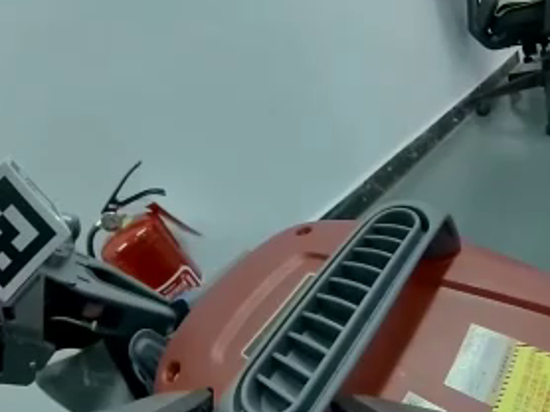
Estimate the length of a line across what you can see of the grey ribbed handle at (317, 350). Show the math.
Physical size ≈ 3.2 cm
Edges: (270, 323), (352, 370)
Size in pixels = √((352 - 270)² + (370 - 323)²) = 95 px
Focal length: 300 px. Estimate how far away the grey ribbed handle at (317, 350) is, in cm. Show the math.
Distance from the camera = focal length × physical size / size in pixels = 300 × 3.2 / 95 = 10.1 cm
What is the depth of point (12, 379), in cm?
18.0
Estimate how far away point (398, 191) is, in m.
0.987
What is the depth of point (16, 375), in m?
0.181
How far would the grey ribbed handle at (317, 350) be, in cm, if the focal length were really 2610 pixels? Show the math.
Distance from the camera = focal length × physical size / size in pixels = 2610 × 3.2 / 95 = 87.9 cm
